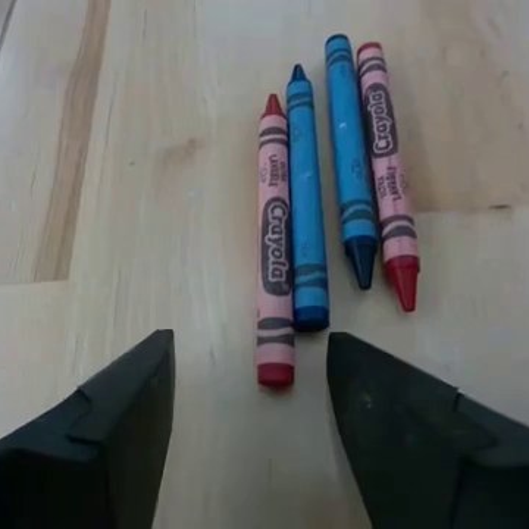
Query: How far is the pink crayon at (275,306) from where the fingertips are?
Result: 1.2 centimeters
